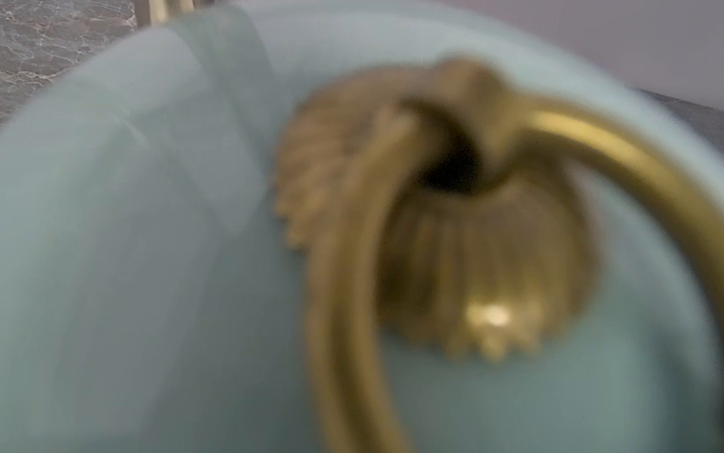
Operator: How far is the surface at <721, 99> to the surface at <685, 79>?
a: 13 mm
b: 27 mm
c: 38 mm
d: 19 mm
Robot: c
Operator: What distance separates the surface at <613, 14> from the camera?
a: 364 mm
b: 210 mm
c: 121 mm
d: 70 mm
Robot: a
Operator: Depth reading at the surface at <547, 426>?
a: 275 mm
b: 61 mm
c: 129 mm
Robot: c
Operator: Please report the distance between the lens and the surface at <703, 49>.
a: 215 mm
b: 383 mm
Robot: b
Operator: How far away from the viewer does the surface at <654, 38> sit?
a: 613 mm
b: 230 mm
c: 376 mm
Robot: c
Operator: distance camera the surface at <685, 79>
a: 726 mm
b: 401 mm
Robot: b
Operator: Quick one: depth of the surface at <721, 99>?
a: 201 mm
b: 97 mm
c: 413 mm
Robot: c
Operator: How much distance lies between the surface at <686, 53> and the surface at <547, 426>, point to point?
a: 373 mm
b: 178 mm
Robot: a
